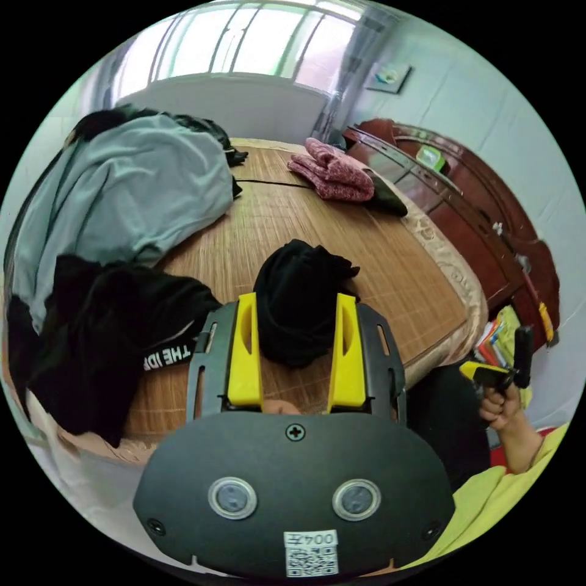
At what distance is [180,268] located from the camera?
324 millimetres

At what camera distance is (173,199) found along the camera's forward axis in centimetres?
31.8

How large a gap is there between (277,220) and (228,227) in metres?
0.150

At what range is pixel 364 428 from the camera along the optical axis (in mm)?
45

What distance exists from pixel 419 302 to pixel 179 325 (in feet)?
2.017

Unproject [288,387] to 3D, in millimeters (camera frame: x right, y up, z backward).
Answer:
(-10, -141, -253)

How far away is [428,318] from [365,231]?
1.260ft

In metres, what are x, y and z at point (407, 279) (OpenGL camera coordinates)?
(0.380, 0.064, -0.506)

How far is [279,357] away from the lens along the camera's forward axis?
25.9 cm

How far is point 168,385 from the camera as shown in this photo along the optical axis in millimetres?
205

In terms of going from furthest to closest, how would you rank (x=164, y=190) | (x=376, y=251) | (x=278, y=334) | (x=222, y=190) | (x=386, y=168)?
(x=386, y=168), (x=376, y=251), (x=222, y=190), (x=164, y=190), (x=278, y=334)

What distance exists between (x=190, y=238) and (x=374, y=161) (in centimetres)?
154.6

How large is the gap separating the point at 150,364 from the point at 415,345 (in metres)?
0.553

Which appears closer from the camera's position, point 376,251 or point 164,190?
point 164,190

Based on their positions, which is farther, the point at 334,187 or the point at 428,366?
the point at 334,187

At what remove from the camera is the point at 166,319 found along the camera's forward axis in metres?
0.230

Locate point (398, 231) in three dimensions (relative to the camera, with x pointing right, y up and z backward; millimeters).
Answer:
(506, 328, -716)

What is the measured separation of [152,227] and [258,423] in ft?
1.420

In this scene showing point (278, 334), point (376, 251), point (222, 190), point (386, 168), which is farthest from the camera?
point (386, 168)

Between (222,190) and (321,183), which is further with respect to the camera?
(321,183)

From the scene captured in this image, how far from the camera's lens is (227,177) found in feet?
1.409

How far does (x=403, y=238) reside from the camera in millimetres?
689

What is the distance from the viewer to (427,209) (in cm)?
78.8
